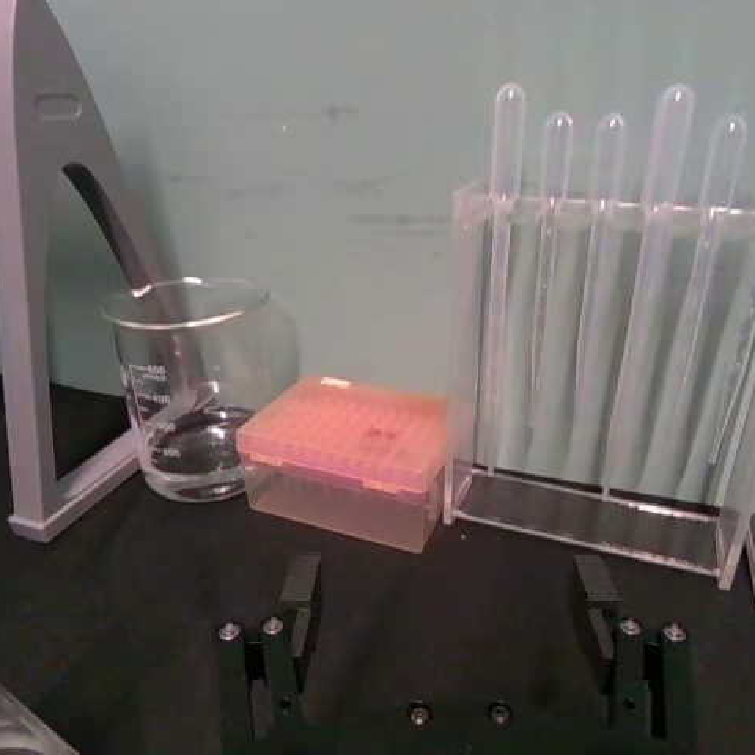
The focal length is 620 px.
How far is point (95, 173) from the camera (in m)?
0.341
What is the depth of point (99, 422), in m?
0.465
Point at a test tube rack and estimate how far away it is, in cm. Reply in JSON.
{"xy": [615, 318], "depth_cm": 34.7}
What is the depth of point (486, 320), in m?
0.373
